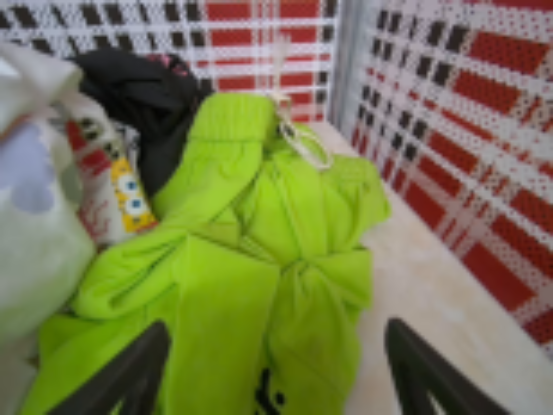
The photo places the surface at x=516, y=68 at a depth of 8.2 inches.
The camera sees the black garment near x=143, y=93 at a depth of 8.8 inches.
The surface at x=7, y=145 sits 4.9 inches from the camera.
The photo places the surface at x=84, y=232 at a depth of 6.5 inches.
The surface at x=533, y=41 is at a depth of 7.6 inches.
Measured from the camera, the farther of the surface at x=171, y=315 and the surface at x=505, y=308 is the surface at x=505, y=308.
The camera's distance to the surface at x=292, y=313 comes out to 6.9 inches.
